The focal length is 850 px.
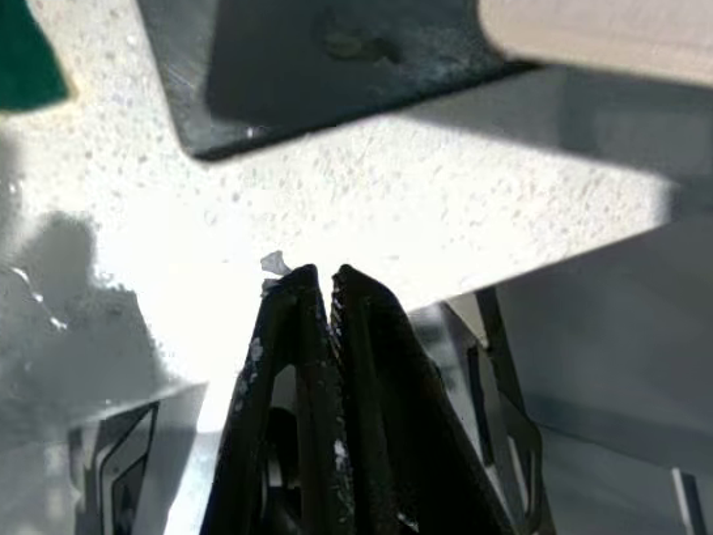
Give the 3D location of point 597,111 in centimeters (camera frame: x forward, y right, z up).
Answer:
(48.7, 12.8, 8.3)

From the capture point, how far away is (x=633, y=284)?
984 millimetres

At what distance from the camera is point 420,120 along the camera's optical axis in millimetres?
452

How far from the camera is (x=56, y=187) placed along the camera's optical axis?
39.6cm

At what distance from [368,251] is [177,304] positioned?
10.1cm

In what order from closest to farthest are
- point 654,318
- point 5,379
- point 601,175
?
point 5,379
point 601,175
point 654,318

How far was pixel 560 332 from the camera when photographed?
1117 millimetres

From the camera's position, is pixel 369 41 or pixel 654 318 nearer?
pixel 369 41

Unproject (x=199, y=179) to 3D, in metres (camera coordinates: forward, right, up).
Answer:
(0.417, -0.078, 0.043)

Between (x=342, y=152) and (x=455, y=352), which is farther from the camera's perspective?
(x=455, y=352)

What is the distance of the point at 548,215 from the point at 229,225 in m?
0.173

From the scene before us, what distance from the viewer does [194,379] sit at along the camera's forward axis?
1.327 ft

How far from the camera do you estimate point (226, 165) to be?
422mm

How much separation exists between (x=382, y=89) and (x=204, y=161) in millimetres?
98

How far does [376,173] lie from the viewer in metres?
0.443

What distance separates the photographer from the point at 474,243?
45.7 centimetres

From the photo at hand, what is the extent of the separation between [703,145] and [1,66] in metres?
0.374

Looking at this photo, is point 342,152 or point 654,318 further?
point 654,318

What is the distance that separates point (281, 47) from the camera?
432mm

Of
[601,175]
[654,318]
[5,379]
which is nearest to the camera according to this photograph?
[5,379]

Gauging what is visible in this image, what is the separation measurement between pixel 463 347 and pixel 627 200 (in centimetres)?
66.4

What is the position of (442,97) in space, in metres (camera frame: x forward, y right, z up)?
(0.461, 0.043, 0.088)

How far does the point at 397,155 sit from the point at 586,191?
4.31 inches
